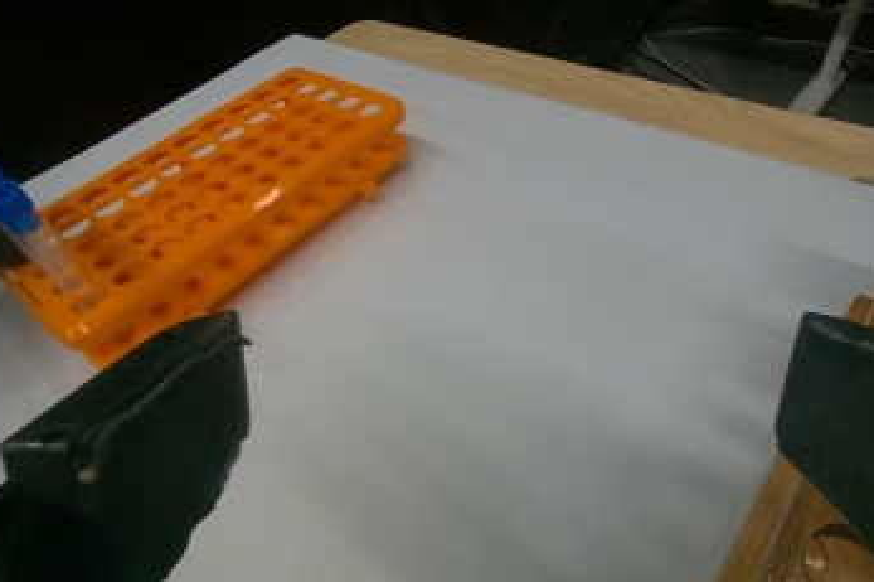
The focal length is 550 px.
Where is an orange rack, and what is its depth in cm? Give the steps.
Location: (190, 217)
Edges: (34, 312), (398, 102)
Size in pixels = √((398 - 34)² + (312 - 102)²) = 420 px
Real size ≈ 24.0 cm
Depth = focal length × real size / size in pixels = 550 × 24.0 / 420 = 31.4 cm
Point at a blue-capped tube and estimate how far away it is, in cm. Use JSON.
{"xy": [1, 200], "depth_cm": 22.2}
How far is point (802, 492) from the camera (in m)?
0.136
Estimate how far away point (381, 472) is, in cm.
24.5
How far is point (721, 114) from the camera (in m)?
0.428
